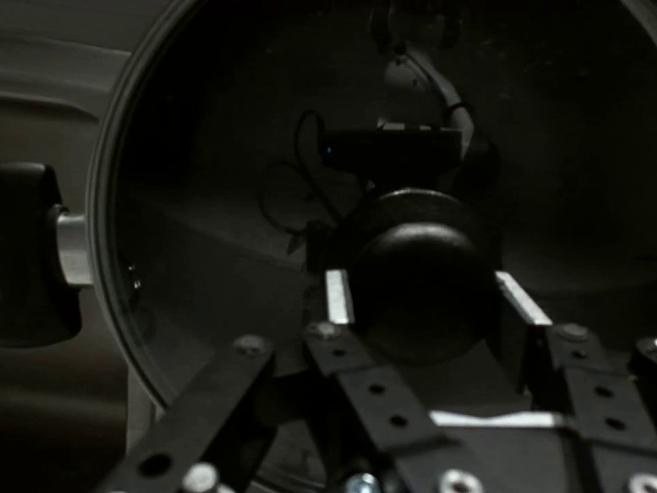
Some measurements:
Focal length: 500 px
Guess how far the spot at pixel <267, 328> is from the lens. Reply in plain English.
Roughly 0.240m.
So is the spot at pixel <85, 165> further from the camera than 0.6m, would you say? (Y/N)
N
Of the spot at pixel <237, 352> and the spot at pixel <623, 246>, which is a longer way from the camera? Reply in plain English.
The spot at pixel <623, 246>, I'd say.
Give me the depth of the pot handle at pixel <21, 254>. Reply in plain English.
Estimated at 0.211m.
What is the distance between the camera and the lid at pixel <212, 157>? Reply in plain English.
It's roughly 0.233m from the lens.
